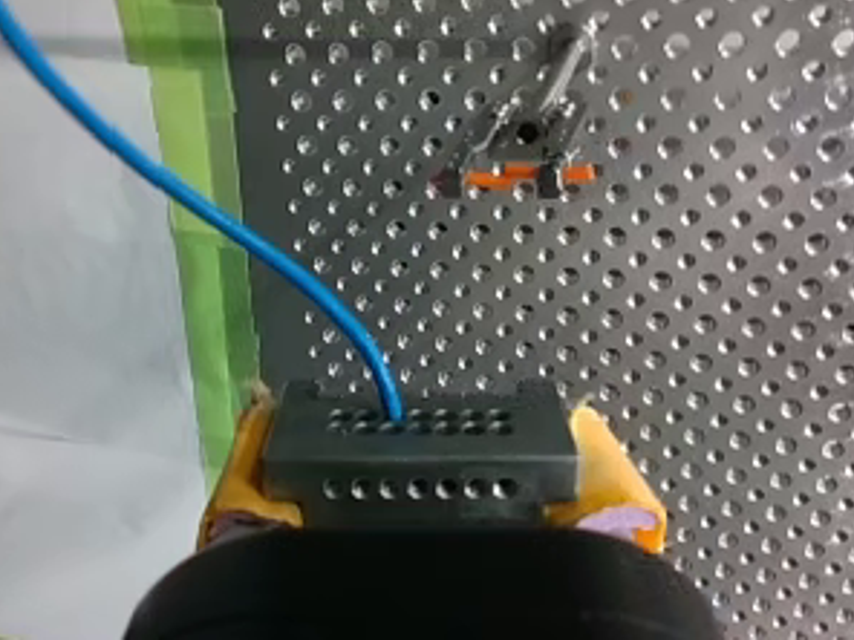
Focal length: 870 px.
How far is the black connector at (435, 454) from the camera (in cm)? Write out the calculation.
Real size ≈ 4.0 cm
Endpoints: (263, 454), (575, 454)
Apparent size = 575 - 263 = 312 px
Depth = focal length · real size / apparent size = 870 · 4.0 / 312 = 11.2 cm
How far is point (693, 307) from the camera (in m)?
0.39
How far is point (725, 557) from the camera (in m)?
0.45
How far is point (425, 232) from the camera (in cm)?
40.5
